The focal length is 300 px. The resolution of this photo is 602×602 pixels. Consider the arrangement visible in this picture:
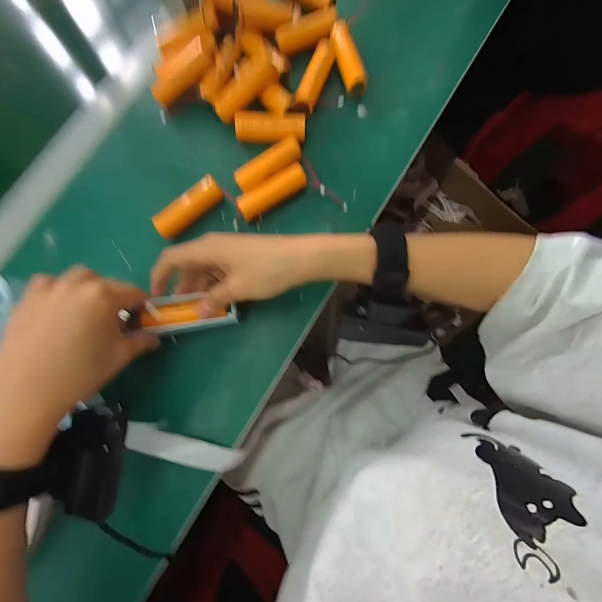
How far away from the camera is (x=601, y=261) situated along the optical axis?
0.663 ft

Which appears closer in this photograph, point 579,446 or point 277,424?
point 579,446

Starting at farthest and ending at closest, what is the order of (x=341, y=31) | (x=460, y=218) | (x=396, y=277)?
(x=460, y=218), (x=341, y=31), (x=396, y=277)

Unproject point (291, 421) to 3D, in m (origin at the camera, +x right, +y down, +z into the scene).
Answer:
(-0.013, 0.169, 0.419)

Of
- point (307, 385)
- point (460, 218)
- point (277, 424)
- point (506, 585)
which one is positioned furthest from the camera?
point (460, 218)

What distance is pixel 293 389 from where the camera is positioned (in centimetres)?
46.4

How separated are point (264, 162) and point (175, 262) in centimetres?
13.4

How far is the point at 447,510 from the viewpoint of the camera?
0.170 meters

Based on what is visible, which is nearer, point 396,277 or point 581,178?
point 396,277

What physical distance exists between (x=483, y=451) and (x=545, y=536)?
0.170 ft

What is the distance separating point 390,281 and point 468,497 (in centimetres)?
13.9

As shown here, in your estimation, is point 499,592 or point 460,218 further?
point 460,218

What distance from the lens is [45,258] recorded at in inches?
11.93

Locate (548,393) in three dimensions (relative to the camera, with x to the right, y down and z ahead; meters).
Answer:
(0.158, 0.059, 0.191)

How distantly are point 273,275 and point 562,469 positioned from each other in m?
0.207

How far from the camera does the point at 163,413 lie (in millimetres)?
275

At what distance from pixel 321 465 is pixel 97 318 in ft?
1.008

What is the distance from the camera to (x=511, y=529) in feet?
0.458

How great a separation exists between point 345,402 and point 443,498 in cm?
24.3

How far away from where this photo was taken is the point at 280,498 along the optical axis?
39.4 centimetres

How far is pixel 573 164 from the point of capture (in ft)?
3.072

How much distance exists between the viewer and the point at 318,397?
0.449m

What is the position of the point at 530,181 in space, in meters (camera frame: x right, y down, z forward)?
(0.839, -0.436, 1.095)
